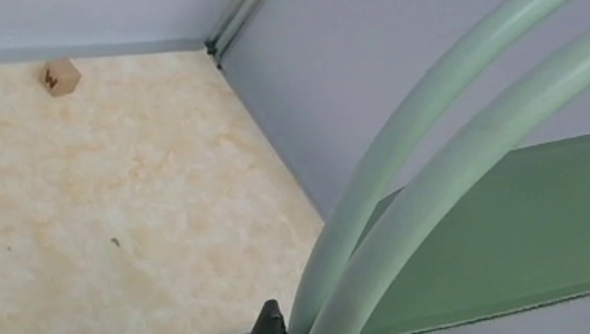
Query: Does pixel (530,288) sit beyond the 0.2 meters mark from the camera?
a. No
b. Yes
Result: a
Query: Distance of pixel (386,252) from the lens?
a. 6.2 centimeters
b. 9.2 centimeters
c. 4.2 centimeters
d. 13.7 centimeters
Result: b
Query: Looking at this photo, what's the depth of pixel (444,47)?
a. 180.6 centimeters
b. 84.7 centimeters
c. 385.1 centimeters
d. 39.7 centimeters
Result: b
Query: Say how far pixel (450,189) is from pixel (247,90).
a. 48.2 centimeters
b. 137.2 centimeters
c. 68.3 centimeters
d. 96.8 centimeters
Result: d
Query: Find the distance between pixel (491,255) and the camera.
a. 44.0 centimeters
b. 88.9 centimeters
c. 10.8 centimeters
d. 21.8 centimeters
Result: c
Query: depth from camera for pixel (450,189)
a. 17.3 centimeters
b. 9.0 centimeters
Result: b
